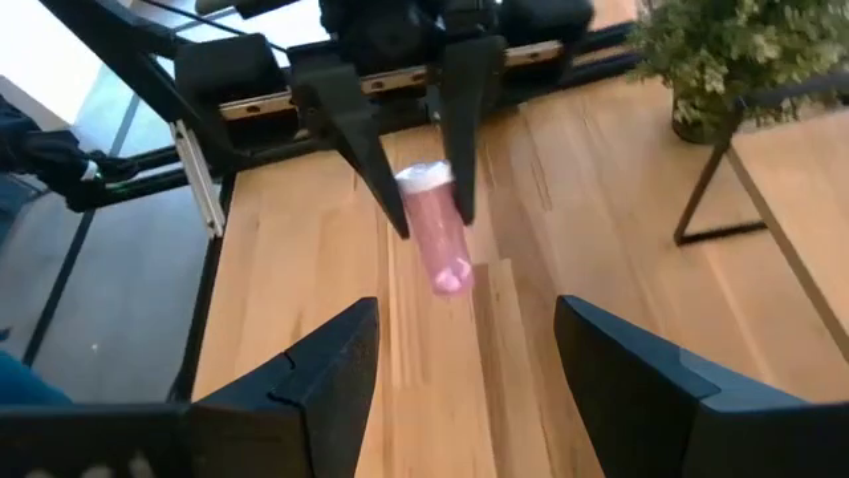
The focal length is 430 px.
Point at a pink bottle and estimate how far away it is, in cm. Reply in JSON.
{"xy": [426, 179], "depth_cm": 18.8}
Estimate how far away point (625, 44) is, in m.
0.54
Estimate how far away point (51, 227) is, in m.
1.98
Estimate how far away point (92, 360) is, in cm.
155.8
